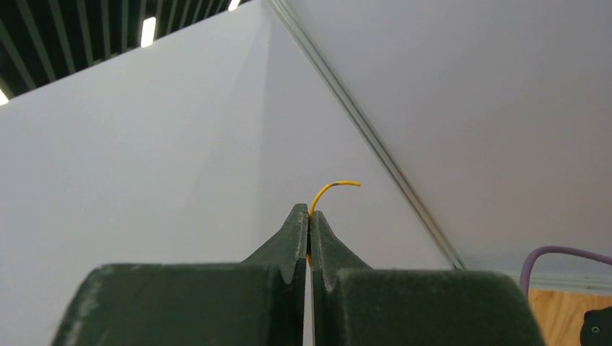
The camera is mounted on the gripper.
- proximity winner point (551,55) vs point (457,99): point (551,55)
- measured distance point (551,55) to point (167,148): 697 mm
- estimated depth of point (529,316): 32 mm
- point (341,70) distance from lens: 802 mm
